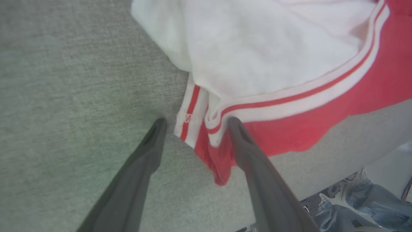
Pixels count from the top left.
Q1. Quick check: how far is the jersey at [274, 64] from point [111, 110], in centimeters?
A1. 10.5 cm

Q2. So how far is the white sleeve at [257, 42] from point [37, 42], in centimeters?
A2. 11.8 cm

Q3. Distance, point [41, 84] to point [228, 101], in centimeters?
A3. 10.2 cm

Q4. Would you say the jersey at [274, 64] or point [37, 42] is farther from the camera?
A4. The jersey at [274, 64]

